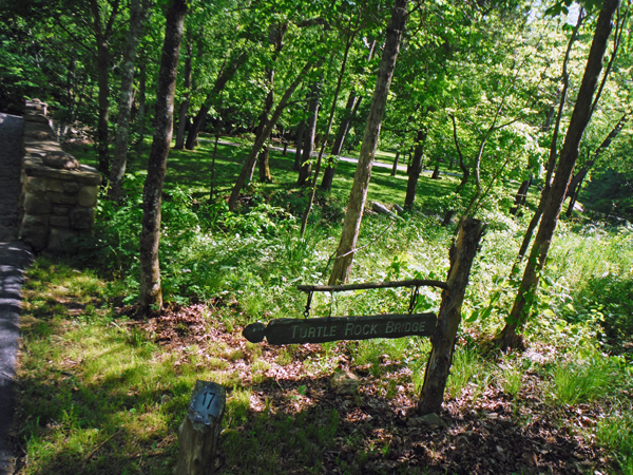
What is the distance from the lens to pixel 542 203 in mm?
4656

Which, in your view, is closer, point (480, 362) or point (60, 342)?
point (60, 342)

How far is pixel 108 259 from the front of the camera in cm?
512

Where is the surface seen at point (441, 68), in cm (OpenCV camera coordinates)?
(202, -274, 585)

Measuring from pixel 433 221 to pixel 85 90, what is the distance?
1656cm

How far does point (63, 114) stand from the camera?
7953mm

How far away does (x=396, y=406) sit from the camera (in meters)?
3.48

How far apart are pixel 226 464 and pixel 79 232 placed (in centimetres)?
409

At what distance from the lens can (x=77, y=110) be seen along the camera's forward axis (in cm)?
808

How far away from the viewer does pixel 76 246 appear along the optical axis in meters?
5.04

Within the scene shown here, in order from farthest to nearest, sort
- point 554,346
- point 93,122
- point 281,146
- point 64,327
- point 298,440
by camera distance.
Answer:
point 281,146, point 93,122, point 554,346, point 64,327, point 298,440

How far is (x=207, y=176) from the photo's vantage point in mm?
13922

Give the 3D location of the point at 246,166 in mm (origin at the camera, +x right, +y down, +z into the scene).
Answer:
(-1968, -1997, 10156)

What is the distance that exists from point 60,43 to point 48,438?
34.3 ft

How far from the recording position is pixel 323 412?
3.37 m

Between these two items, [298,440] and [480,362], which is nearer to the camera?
[298,440]

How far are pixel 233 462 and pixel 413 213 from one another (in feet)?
37.8

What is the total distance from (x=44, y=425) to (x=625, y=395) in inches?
204

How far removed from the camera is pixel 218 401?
229cm

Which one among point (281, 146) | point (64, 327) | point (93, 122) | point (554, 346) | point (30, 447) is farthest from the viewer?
point (281, 146)

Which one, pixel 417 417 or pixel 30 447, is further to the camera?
pixel 417 417

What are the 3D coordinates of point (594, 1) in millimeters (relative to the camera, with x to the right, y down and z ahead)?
(2533, -2148, 3299)

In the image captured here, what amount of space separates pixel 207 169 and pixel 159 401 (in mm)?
13000
